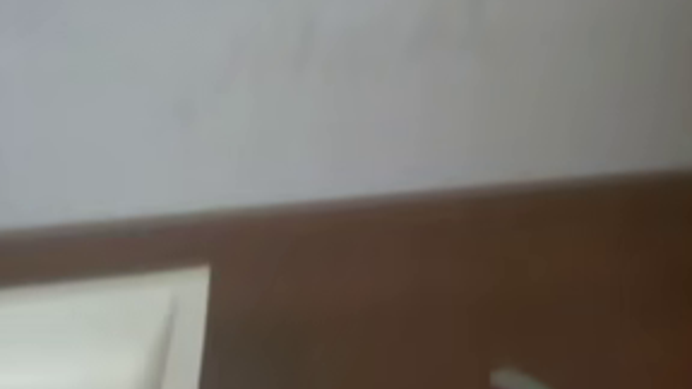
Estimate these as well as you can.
Depth-wise, point column 301, row 322 or point column 397, row 202: which comes first?
point column 301, row 322

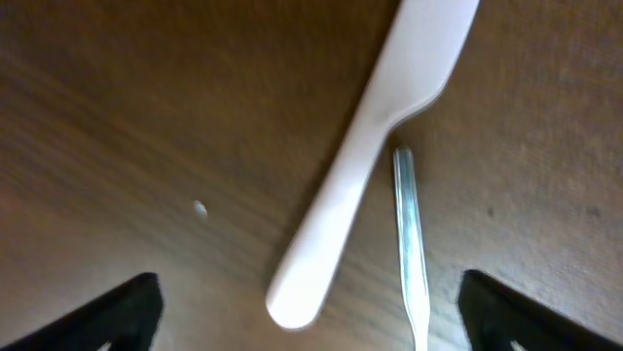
Depth-wise, point column 93, row 240 or point column 515, row 92: which comes first?
point column 515, row 92

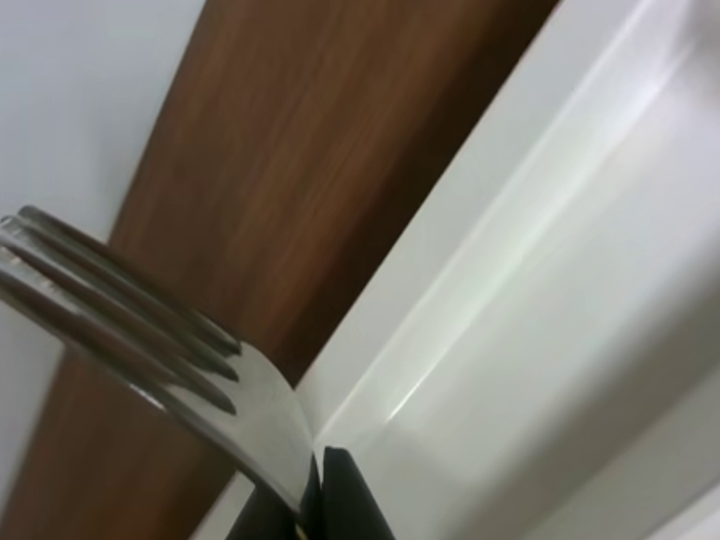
Depth-wise, point column 229, row 487 or point column 540, row 82: which comes first?
point column 540, row 82

